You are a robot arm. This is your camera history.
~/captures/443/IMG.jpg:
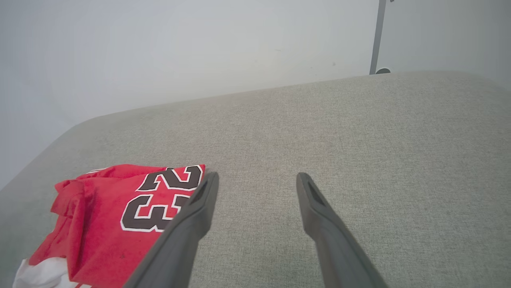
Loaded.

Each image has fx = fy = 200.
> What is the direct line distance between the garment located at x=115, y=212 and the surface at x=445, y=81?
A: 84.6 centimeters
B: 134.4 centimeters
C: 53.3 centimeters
C
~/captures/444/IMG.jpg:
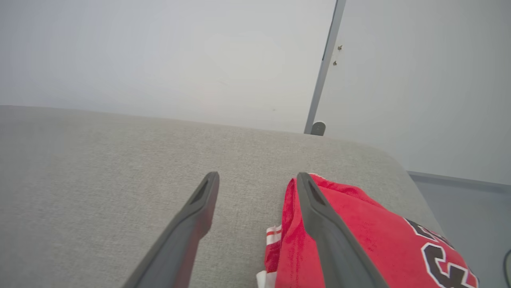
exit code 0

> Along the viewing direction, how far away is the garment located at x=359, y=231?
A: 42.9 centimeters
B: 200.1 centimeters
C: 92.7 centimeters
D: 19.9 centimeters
D
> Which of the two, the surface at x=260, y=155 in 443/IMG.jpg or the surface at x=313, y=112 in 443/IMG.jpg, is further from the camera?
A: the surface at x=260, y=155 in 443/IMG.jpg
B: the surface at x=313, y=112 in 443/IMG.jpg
B
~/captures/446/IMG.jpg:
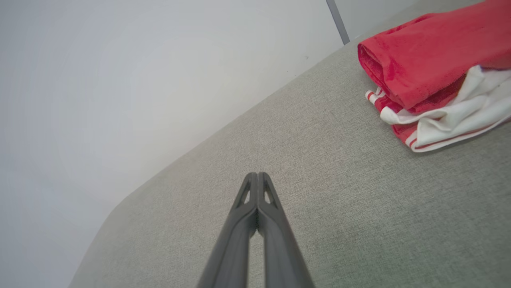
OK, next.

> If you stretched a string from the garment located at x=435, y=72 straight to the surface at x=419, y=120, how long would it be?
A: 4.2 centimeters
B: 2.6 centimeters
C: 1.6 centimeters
A
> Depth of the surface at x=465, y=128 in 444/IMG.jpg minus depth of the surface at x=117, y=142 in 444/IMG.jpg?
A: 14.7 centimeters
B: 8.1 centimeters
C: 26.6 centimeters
C
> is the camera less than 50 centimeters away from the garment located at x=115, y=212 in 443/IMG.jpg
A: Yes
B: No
A
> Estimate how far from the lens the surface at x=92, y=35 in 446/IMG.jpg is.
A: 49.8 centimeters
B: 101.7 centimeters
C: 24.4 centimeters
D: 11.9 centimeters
A
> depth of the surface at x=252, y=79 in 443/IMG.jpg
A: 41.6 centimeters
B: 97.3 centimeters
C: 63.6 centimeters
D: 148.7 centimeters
C
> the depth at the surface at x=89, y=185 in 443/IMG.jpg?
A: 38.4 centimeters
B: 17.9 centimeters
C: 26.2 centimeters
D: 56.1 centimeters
C
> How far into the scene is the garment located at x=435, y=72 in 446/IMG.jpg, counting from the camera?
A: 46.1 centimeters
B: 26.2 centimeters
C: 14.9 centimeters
C
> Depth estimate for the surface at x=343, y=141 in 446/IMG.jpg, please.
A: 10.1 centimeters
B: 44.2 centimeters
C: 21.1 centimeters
C
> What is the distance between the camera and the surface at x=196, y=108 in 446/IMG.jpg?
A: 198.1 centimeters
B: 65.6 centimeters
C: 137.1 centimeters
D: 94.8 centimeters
B
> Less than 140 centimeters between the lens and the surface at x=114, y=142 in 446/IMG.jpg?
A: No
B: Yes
B
